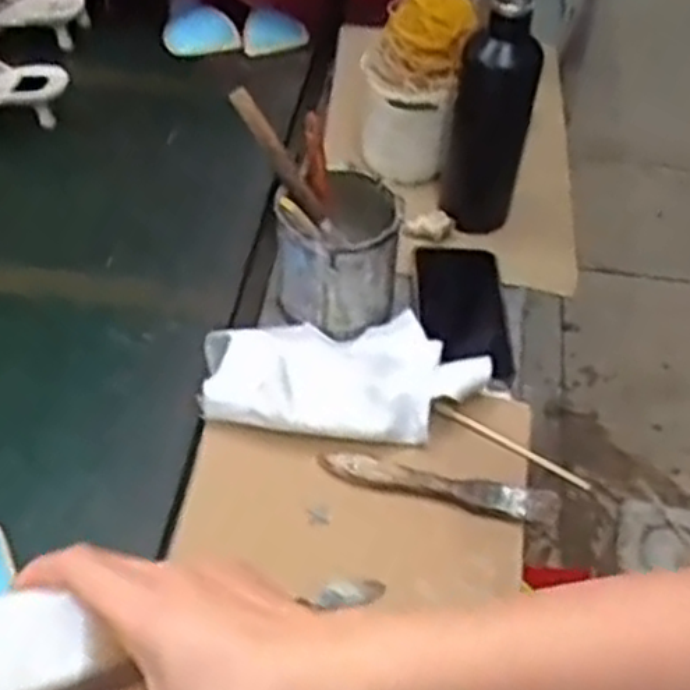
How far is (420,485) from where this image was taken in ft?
2.394

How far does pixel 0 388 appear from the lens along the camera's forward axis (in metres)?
0.826

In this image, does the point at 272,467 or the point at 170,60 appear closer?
the point at 272,467

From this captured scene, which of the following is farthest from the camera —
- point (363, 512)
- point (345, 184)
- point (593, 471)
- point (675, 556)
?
point (593, 471)

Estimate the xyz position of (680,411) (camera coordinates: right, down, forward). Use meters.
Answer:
(0.602, 0.120, 1.746)

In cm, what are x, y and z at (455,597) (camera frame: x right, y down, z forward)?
(7.9, 18.1, 70.3)

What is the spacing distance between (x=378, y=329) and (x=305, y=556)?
0.661 feet

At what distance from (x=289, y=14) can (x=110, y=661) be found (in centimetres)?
93.8

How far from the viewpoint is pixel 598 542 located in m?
1.584

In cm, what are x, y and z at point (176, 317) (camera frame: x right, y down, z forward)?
(-15.2, -2.5, 89.4)

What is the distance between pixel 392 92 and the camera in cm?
90.0

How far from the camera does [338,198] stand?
83.3 centimetres

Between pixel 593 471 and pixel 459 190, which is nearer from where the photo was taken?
pixel 459 190

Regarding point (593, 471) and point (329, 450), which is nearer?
point (329, 450)

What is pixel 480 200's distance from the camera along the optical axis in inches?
35.59

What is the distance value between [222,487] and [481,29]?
0.427 meters

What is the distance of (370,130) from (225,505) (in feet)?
1.301

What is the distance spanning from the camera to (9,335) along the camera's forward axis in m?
0.863

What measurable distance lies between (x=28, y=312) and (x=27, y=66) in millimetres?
319

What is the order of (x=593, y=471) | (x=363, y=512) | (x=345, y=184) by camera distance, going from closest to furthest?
(x=363, y=512)
(x=345, y=184)
(x=593, y=471)

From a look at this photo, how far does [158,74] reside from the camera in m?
1.156

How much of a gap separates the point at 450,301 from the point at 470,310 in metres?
0.021

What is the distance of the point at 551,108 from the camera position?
0.998 metres
